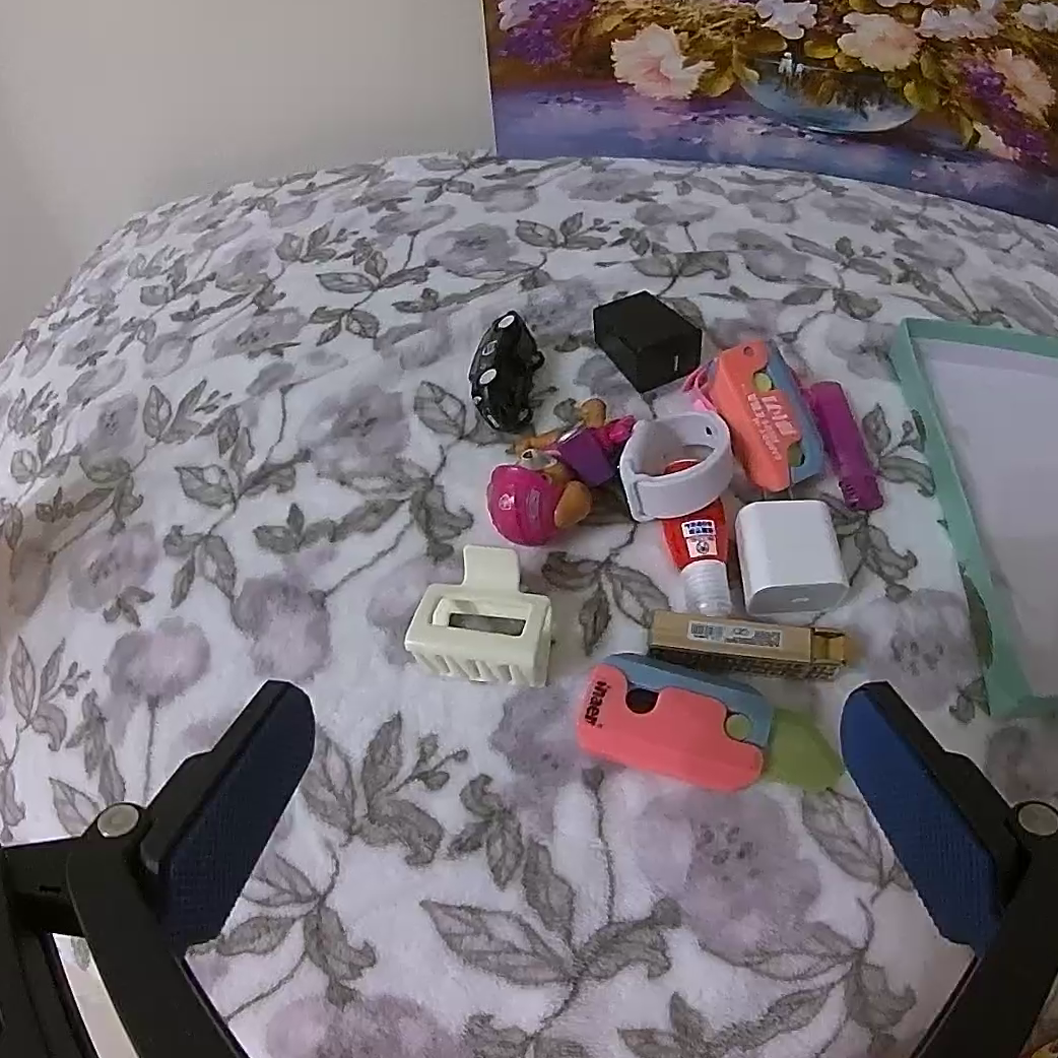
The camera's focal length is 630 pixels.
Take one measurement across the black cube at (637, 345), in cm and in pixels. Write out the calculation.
Physical size ≈ 4.7 cm
Opposite edges: (614, 366), (677, 311)
Size in the image = √((677 - 614)² + (366 - 311)²) = 84 px
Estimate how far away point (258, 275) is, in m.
0.44
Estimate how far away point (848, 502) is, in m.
0.28
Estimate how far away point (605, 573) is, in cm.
27.3
